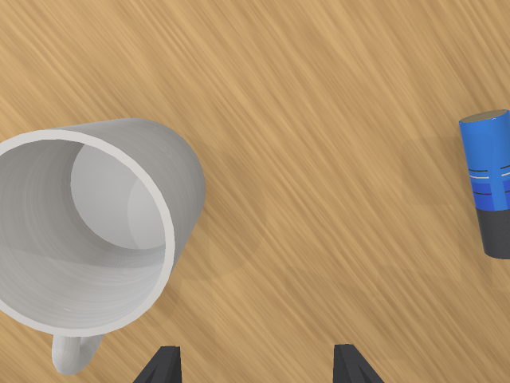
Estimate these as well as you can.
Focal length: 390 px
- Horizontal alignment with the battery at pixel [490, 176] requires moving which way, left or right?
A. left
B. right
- B
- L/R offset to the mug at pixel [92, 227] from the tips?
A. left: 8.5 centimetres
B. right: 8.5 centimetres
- A
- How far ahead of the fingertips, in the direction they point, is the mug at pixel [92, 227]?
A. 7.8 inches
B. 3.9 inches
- B
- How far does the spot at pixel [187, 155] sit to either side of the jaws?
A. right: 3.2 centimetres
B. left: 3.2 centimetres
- B
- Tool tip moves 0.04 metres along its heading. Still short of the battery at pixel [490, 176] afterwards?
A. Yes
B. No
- A
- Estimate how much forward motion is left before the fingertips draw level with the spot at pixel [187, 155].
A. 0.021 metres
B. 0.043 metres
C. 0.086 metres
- C
